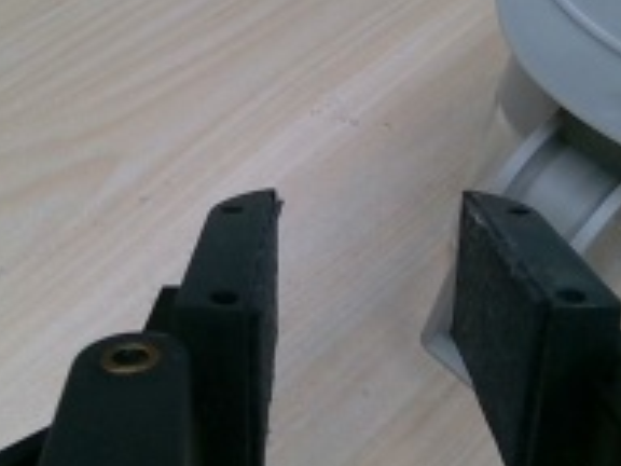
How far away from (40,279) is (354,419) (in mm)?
108

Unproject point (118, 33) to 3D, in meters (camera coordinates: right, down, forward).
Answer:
(-0.077, -0.080, 0.286)

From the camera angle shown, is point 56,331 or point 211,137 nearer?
point 56,331

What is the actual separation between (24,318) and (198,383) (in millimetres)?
153

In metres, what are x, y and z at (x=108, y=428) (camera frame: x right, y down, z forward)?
(-0.019, 0.018, 0.065)

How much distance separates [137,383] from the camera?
0.236ft

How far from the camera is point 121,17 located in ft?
0.953

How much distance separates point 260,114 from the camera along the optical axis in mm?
264

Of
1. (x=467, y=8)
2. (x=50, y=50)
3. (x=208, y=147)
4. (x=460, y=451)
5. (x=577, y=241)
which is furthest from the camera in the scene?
(x=467, y=8)

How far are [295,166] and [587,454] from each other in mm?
180

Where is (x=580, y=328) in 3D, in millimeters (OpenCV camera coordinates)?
(30, 11, 78)

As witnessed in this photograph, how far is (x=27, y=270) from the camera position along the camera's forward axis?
22.6 cm

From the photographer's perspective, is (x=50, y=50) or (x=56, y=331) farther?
(x=50, y=50)

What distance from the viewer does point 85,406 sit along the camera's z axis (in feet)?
0.223

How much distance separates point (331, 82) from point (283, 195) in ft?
0.188

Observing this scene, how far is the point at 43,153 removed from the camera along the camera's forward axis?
25.1 cm

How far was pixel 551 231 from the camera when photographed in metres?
0.097

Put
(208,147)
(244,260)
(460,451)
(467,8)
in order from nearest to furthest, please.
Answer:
(244,260), (460,451), (208,147), (467,8)

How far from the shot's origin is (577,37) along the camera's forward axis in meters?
0.132

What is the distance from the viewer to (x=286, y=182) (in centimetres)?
24.7

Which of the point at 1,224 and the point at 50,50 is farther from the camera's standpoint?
the point at 50,50

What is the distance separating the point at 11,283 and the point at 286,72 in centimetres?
12.7

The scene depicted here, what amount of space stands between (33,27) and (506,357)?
0.852 feet
